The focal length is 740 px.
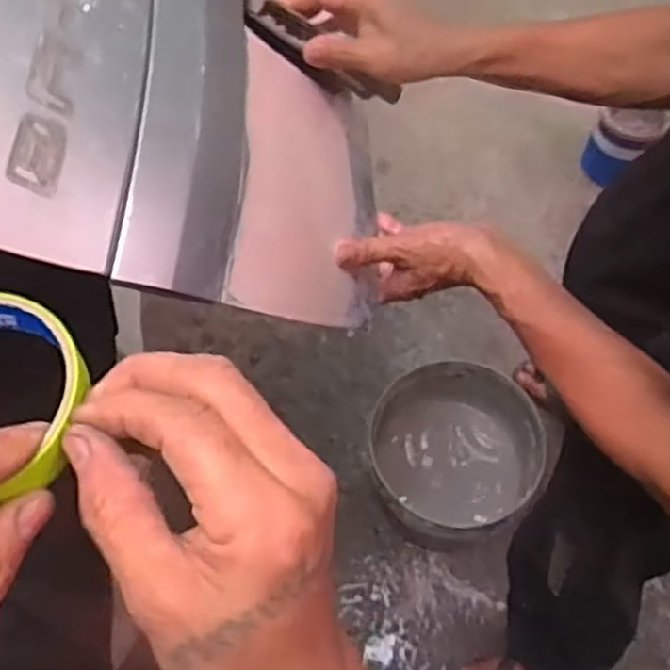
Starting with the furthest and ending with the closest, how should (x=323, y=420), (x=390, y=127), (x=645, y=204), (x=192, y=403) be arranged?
(x=390, y=127) > (x=323, y=420) > (x=645, y=204) > (x=192, y=403)

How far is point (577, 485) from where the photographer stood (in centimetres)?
87.3

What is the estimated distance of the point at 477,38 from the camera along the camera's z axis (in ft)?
1.92

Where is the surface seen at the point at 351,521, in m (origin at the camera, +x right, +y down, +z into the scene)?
(0.033, 0.359, 1.417)

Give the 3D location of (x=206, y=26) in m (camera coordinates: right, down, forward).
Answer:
(-0.081, -0.195, 0.465)

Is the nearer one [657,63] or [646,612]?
[657,63]

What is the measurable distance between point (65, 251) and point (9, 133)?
0.203ft

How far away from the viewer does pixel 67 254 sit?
0.38 metres

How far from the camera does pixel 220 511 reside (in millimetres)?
224

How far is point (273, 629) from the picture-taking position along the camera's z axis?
23.4 centimetres

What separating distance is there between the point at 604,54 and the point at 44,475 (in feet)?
1.80

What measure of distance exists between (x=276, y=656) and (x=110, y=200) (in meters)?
0.26

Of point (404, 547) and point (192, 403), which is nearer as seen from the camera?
point (192, 403)

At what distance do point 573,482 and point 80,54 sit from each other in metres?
0.72

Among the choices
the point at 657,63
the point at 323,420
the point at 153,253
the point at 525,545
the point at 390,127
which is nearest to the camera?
the point at 153,253

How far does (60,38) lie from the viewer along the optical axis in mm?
389

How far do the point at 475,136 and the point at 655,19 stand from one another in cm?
118.3

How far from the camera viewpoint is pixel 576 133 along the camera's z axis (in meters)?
1.68

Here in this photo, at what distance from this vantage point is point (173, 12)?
0.45 m

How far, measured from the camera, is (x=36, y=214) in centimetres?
36.7

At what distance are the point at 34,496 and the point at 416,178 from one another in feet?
5.35

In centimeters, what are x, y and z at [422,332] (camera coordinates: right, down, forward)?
(19.2, -0.6, 161.3)

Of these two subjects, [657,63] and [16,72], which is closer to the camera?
[16,72]
